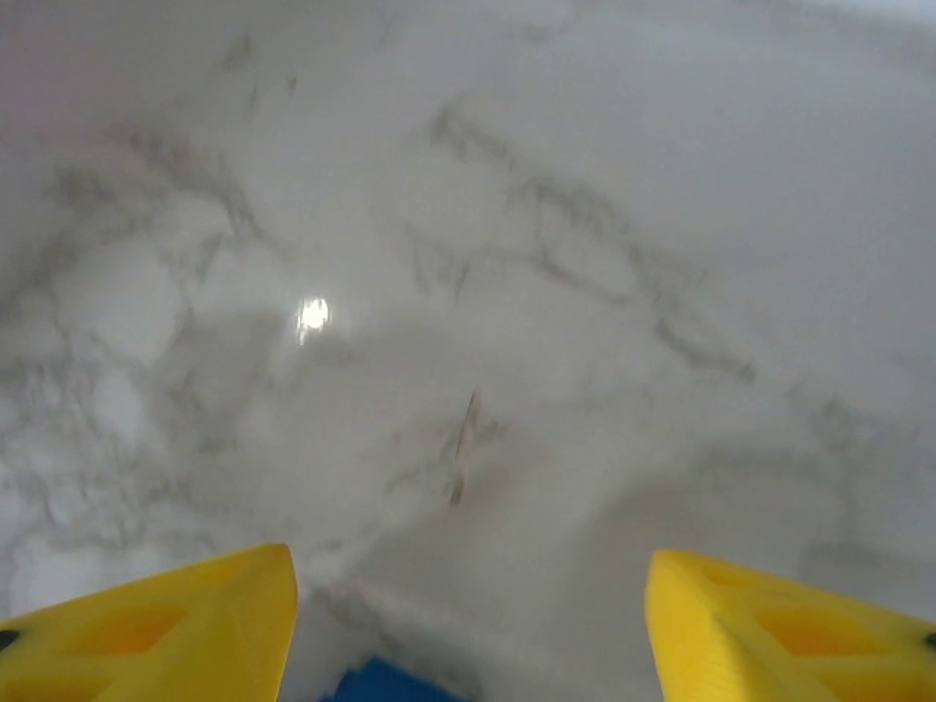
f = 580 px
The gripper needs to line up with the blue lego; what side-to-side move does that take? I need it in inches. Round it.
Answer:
1 inch left.
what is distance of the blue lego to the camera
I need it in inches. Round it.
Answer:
6 inches.
